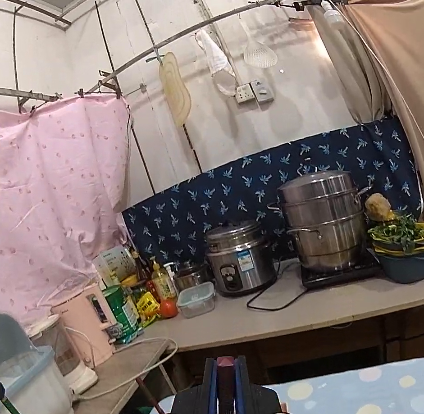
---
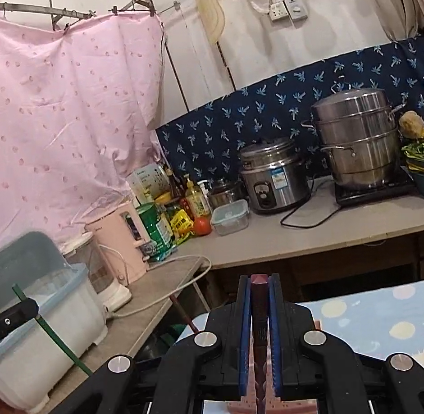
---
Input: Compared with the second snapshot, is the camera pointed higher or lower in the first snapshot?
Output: higher
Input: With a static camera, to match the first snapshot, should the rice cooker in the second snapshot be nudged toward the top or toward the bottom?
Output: toward the bottom
